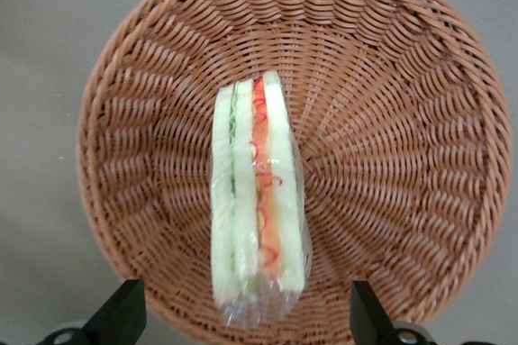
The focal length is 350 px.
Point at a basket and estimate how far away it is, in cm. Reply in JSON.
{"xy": [409, 132], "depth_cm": 26.4}
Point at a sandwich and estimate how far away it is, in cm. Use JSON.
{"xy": [255, 195], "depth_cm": 19.4}
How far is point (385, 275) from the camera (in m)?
0.283
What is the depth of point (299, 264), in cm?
18.2
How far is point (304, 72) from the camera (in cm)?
26.1
